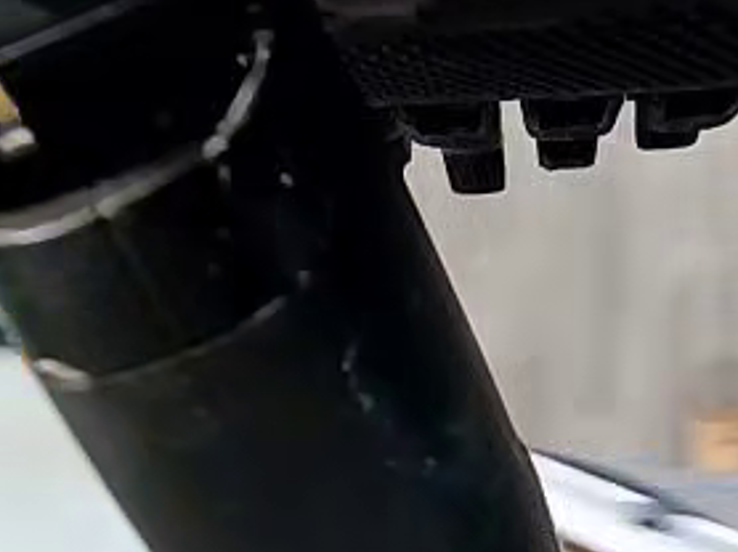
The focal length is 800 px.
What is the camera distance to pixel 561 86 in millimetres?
80

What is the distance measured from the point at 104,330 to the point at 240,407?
0.01 metres

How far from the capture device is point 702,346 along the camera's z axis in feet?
2.92

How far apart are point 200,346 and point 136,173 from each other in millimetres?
12

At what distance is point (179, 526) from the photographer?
67mm

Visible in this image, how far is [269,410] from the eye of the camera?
62 mm

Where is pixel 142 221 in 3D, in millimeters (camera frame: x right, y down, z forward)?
(-14, -3, 56)

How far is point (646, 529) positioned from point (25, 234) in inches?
12.83

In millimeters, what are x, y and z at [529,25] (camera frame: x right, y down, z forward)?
(13, -19, 64)

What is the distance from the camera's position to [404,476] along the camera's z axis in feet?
0.22

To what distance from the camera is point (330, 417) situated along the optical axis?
63 millimetres

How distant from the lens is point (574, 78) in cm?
7.7

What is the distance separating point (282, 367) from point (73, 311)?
0.01 m

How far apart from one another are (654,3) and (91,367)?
4.9 cm

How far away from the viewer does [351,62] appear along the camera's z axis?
0.238ft

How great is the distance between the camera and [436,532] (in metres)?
0.07

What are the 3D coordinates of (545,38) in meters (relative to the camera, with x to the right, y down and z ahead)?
(0.015, -0.020, 0.068)
